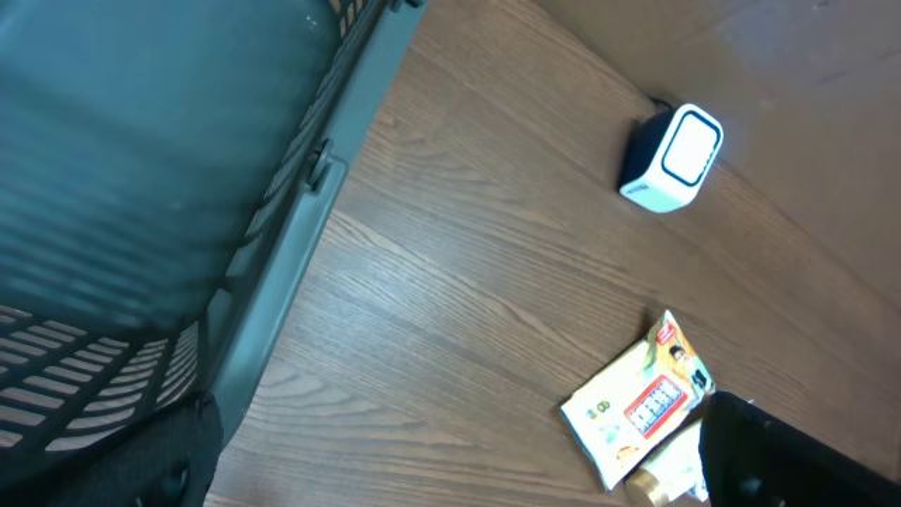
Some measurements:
Input: Width of the white barcode scanner located at (677,141) please.
A) 51mm B) 104mm
Output: B
Input: So how far away from us is the white barcode scanner located at (677,141) in this picture?
A) 575mm B) 337mm
Output: A
